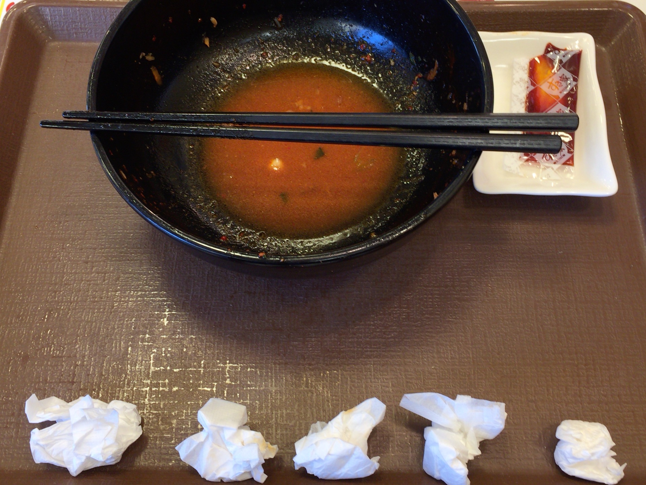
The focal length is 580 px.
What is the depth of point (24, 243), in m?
0.287
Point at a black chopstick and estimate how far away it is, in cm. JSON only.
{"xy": [338, 135], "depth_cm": 24.7}
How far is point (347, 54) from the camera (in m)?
0.331
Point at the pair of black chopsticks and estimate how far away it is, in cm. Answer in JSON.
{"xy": [288, 127], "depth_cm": 25.5}
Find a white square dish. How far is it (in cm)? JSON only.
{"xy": [588, 112], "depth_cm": 30.1}
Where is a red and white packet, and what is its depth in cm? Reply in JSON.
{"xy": [546, 96], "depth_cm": 30.9}
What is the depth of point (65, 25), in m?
0.331
